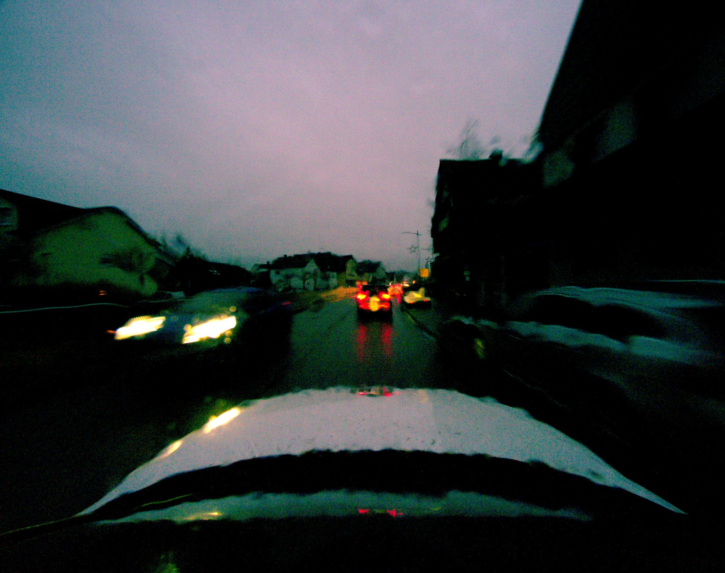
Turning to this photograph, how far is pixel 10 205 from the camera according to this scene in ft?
64.0

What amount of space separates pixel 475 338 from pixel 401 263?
4517 cm

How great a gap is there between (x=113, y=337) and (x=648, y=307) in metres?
8.60

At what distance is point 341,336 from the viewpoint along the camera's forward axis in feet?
26.9

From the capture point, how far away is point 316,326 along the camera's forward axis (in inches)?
400

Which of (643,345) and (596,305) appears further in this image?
(596,305)

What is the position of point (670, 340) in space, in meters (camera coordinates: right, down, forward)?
(2.10, 0.38, 1.88)

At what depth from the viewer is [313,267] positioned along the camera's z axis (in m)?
74.4

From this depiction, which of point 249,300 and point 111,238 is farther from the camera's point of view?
point 111,238

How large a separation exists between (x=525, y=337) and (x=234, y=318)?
492 cm

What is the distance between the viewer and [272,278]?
7078cm

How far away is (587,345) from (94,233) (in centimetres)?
3316

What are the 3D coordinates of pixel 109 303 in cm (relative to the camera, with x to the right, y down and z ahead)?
(-646, 47, 679)

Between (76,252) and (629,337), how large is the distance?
106 feet

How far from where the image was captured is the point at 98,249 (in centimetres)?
2349

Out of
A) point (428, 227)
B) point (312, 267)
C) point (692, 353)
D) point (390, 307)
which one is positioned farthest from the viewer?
point (312, 267)

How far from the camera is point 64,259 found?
21011mm

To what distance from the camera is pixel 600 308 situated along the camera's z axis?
250cm

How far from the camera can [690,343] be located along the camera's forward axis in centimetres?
178

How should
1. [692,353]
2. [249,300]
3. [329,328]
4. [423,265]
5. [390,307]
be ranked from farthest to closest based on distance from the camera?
[423,265] → [390,307] → [329,328] → [249,300] → [692,353]

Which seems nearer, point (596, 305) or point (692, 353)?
point (692, 353)

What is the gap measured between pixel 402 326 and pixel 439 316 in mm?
3041

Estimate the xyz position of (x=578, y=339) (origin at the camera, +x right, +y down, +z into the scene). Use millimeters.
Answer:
(1971, 502, 2535)
